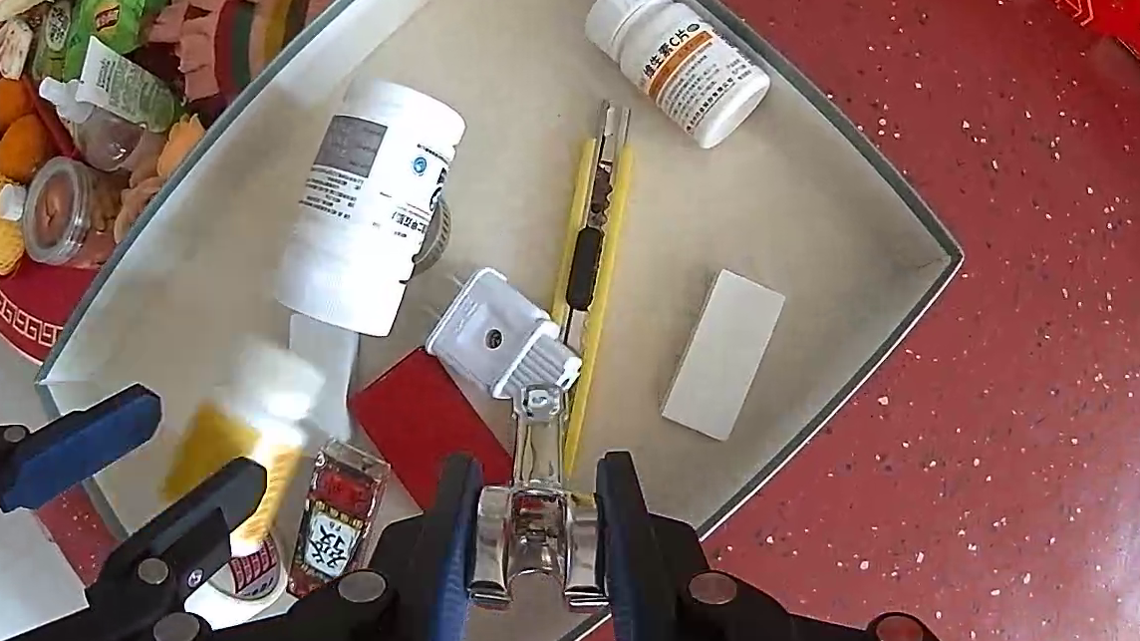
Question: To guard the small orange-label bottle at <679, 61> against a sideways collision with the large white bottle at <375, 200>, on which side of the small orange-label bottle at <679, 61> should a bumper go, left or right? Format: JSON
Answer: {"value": "left"}

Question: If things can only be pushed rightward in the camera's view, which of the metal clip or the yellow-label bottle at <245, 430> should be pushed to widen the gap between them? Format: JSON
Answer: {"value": "the metal clip"}

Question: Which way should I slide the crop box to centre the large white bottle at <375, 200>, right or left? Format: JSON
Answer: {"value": "left"}

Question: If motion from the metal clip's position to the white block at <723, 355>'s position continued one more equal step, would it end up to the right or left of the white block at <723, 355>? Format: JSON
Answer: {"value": "right"}

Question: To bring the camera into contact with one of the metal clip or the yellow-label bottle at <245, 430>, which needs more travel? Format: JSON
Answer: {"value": "the yellow-label bottle"}

